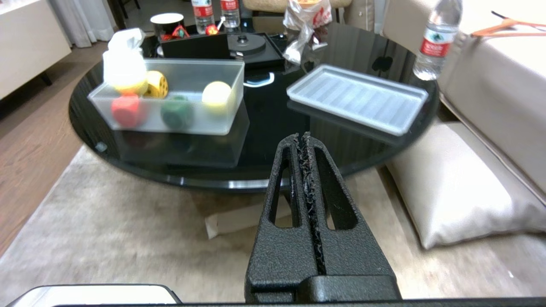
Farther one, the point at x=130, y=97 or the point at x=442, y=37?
The point at x=442, y=37.
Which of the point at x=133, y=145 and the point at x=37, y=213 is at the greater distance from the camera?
The point at x=37, y=213.
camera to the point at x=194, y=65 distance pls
Approximately 604mm.
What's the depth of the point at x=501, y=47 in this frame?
Approximately 855mm.
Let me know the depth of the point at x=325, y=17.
Approximately 986mm.
